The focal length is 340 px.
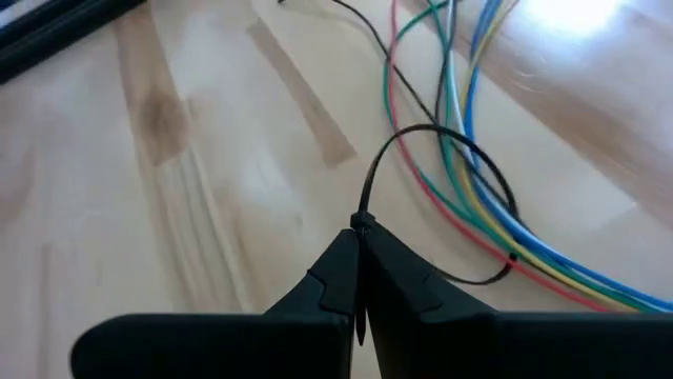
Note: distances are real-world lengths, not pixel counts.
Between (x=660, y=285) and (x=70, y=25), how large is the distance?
511 millimetres

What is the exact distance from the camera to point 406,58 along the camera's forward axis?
23.4 cm

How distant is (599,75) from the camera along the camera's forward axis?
19.0 centimetres

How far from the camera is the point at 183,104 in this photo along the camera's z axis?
0.272 meters

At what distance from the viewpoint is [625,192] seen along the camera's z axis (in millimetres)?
160

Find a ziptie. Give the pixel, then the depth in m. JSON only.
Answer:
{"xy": [422, 200], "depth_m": 0.185}

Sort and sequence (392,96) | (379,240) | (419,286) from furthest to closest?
(392,96), (379,240), (419,286)

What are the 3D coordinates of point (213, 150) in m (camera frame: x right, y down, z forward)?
(-0.086, -0.028, 0.241)

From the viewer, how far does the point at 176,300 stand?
0.195m

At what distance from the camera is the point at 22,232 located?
0.253m

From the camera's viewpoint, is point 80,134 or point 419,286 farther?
point 80,134

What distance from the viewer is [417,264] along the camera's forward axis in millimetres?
78

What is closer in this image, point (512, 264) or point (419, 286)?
point (419, 286)

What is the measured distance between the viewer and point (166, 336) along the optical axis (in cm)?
3.4

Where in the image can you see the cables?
(462,158)

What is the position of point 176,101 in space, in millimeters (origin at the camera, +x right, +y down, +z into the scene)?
(-129, -72, 277)

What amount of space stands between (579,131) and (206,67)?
27.0 centimetres

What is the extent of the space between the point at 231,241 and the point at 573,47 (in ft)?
0.774

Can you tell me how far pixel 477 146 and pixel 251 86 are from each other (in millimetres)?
169
